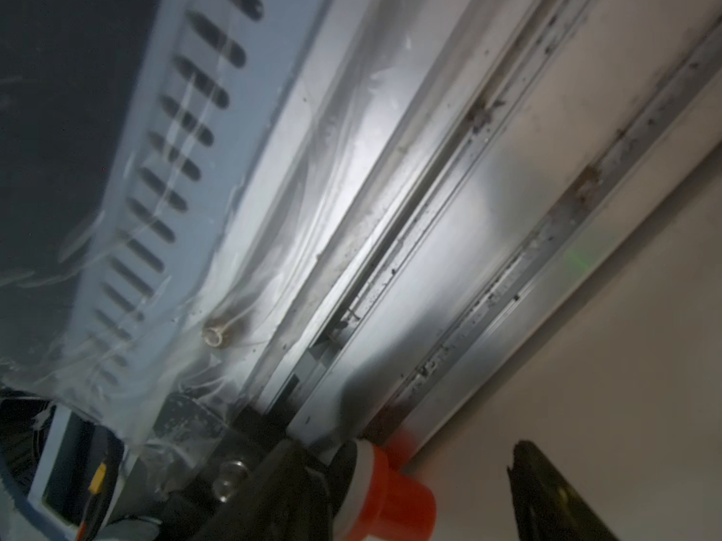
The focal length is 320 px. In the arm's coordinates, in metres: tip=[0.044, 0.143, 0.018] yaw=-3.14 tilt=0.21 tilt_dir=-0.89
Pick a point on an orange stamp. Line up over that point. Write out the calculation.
Orange stamp: pixel (392, 508)
Spot straight below the gripper: (413, 421)
Offset right in the picture ≈ -0.004 m
Offset up in the picture ≈ -0.015 m
Picture right, in the arm's axes = (cos(yaw), sin(yaw)) = (cos(-3.14), sin(-3.14)) = (-1.000, -0.002)
Picture up, in the arm's axes = (-sin(yaw), cos(yaw)) = (0.002, -1.000)
Move = offset right * picture right + offset up * picture up = -0.004 * (-1.000, -0.002) + (-0.015) * (0.002, -1.000) = (0.004, 0.015) m
Goal = tip + move = (0.044, 0.143) + (0.004, 0.015) = (0.048, 0.158) m
Length of the move = sqrt(0.004^2 + 0.015^2) = 0.016 m
Lined up before moving (within 0.02 m)? 0.016 < 0.02, so yes
